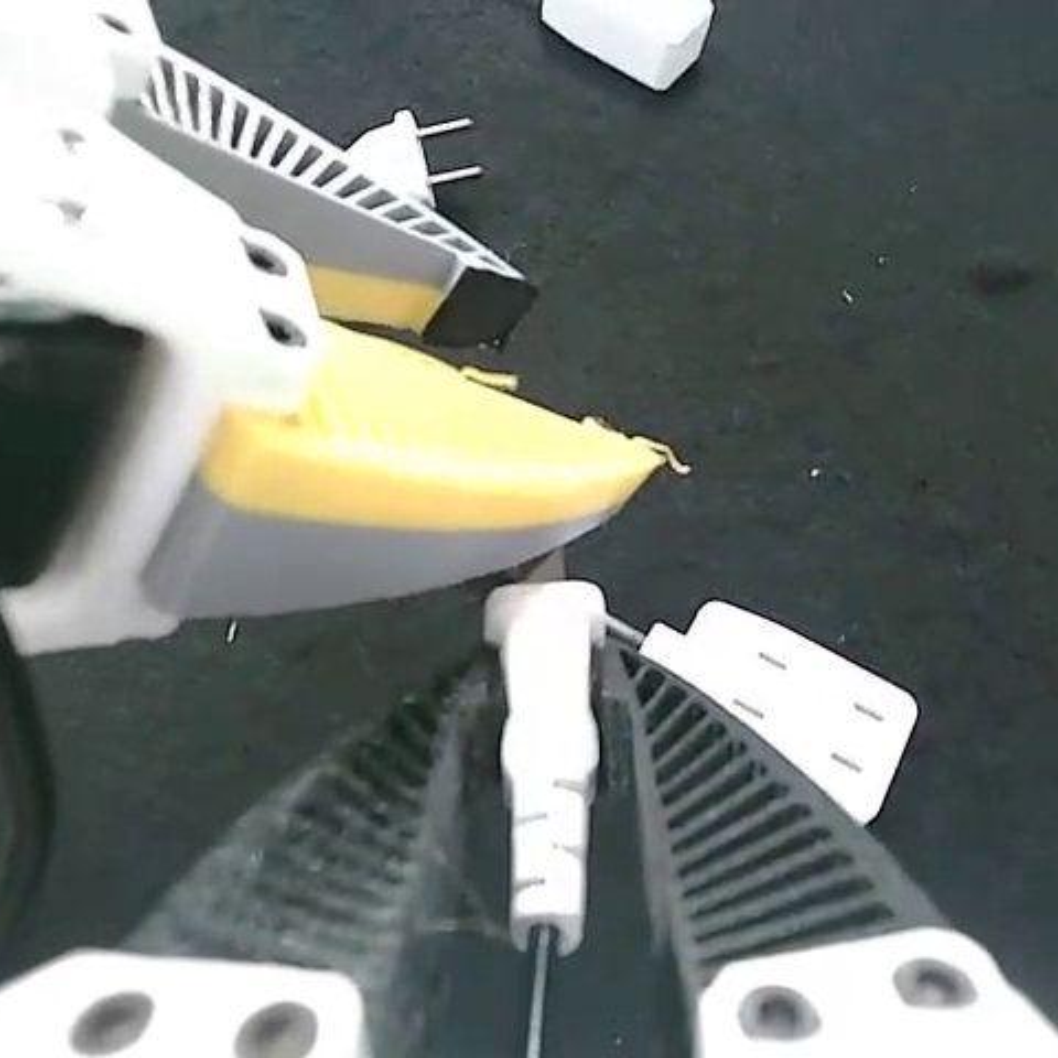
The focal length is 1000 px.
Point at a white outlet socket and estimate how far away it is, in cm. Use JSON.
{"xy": [783, 702], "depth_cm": 20.3}
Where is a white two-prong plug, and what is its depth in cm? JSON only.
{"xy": [393, 159], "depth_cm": 27.1}
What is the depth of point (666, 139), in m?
0.309
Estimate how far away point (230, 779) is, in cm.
19.6
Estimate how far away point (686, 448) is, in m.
0.252
